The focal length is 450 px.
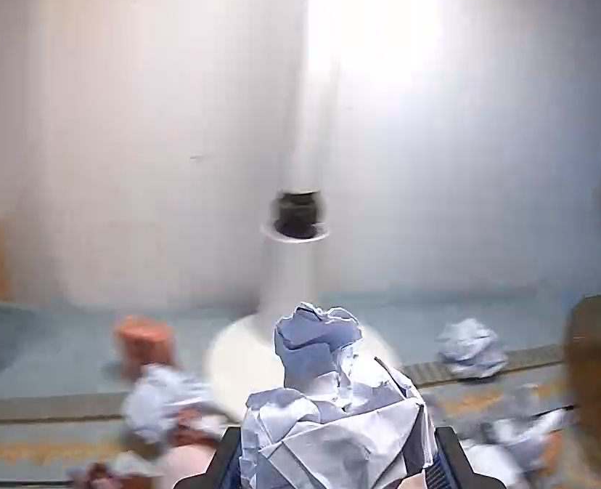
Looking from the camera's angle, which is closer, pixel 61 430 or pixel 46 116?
pixel 61 430

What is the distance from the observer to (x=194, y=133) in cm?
36.6

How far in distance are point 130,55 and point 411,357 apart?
36.4 cm

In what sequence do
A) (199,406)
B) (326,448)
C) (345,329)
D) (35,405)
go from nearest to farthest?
(326,448) → (345,329) → (199,406) → (35,405)

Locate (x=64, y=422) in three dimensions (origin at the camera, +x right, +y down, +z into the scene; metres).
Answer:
(-0.186, 0.128, 0.290)

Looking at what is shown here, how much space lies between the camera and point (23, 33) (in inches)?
11.44

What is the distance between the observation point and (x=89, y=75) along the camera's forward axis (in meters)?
0.323

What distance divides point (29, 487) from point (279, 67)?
1.220 ft

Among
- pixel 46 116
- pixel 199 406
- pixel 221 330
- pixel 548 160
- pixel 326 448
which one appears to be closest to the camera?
pixel 326 448

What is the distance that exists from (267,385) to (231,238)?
0.484ft

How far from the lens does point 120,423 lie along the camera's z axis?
29.8 cm

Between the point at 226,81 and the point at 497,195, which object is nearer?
the point at 226,81

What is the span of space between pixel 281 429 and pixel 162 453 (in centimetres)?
21.5

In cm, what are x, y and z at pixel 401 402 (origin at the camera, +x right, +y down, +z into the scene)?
(2.5, 3.8, 10.2)

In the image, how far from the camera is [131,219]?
0.386m

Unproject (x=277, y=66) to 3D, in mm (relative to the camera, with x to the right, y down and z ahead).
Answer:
(-21, -150, 355)

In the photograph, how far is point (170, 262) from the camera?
41.1cm

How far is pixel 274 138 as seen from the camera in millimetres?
382

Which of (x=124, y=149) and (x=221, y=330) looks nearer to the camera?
(x=124, y=149)

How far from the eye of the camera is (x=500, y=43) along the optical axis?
1.220ft

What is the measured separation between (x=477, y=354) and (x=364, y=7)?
316mm

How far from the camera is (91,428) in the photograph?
0.289m

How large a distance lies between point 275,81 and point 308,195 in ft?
0.362
